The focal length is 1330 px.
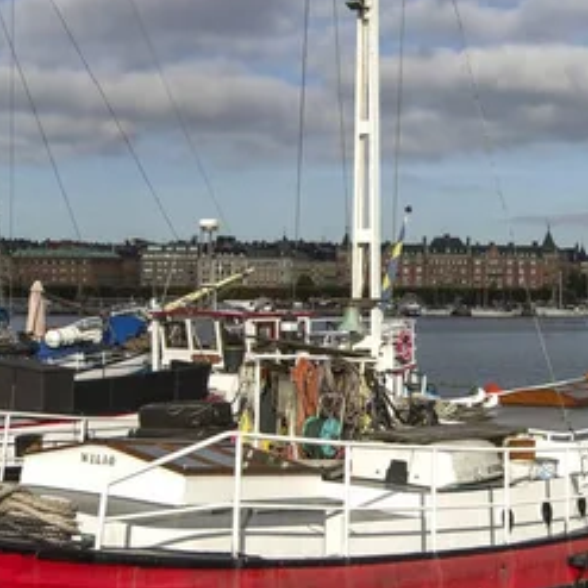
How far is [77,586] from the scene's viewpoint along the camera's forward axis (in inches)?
449

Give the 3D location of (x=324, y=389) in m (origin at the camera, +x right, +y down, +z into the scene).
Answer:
(0.41, 1.28, 17.80)

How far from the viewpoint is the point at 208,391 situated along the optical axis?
2847 centimetres

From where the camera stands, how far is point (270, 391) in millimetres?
18137

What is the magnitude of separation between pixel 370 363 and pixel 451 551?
15.0 feet

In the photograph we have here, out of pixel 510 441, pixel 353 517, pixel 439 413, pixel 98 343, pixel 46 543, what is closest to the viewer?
pixel 46 543

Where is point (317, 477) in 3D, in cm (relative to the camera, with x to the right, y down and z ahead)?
(28, 220, 1588)

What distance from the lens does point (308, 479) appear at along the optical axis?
51.6 ft

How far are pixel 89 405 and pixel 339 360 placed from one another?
8.18m

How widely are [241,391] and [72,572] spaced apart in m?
6.99

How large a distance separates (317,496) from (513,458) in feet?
12.8

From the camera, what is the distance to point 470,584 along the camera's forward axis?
1503cm

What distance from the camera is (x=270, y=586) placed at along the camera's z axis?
494 inches

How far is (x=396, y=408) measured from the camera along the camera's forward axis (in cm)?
2043

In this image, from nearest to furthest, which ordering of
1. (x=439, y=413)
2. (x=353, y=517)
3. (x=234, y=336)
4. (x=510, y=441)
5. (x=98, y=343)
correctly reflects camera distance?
(x=353, y=517) → (x=510, y=441) → (x=439, y=413) → (x=234, y=336) → (x=98, y=343)

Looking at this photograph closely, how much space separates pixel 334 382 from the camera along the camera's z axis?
59.0 feet

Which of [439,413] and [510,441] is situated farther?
[439,413]

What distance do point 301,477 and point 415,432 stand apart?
3058 mm

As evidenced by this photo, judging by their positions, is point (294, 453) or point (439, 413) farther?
point (439, 413)

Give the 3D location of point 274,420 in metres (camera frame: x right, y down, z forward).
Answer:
(-0.26, 1.72, 18.01)

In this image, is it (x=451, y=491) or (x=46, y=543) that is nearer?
(x=46, y=543)

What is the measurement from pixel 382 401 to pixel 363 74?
240 inches

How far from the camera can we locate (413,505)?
49.7 ft
